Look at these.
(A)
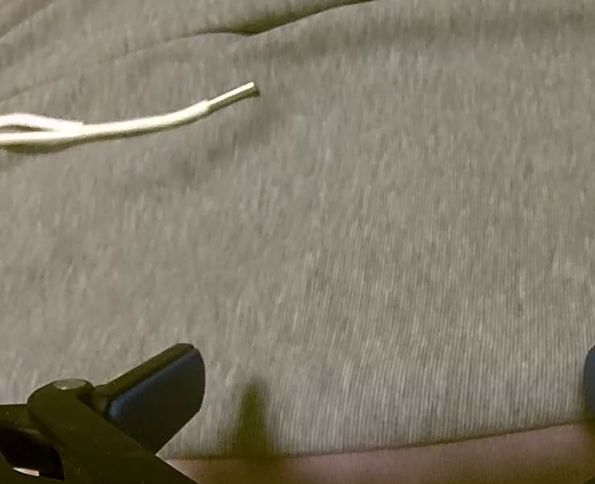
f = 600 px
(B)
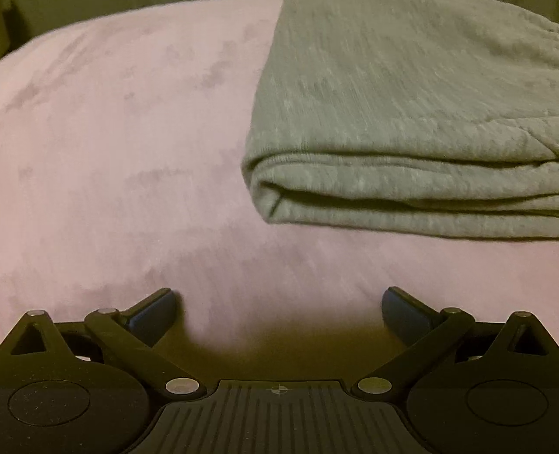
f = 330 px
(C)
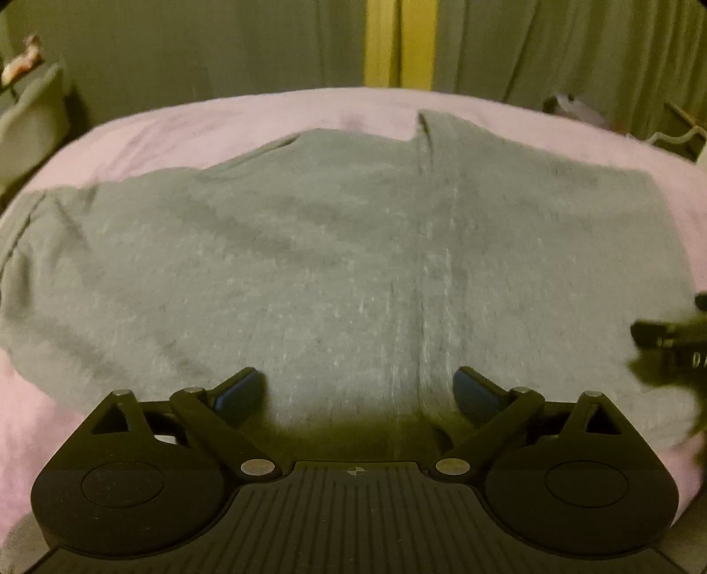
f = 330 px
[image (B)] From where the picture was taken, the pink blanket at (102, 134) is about 215 mm away.
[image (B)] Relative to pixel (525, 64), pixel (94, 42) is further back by 144 mm.
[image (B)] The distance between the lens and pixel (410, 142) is 133 mm.
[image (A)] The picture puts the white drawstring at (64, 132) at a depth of 251 mm.
